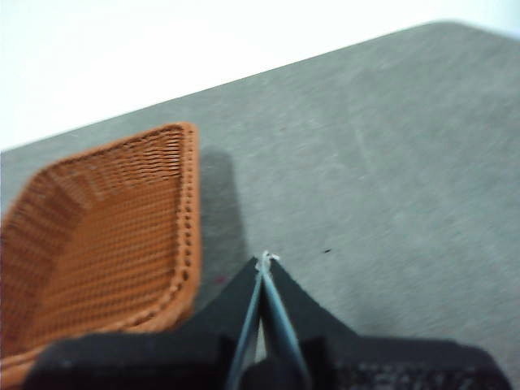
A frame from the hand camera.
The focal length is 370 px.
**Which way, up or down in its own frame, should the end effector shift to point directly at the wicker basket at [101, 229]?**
down

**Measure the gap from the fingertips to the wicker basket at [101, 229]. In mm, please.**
304 mm

